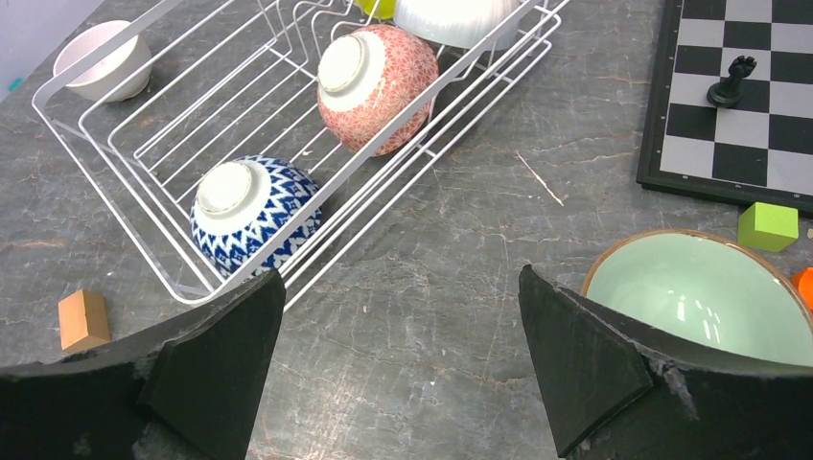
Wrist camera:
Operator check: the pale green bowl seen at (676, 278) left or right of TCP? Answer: Right, judging by the image.
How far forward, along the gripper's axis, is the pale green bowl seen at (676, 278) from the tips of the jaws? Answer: Close to 6.3 cm.
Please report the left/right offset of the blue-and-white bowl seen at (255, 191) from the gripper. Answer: 11.5 cm to the left to line up with the blue-and-white bowl seen at (255, 191).
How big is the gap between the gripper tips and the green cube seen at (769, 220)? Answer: About 29.2 cm.
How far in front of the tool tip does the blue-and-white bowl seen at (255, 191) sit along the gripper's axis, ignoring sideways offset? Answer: Around 14.6 cm to go.
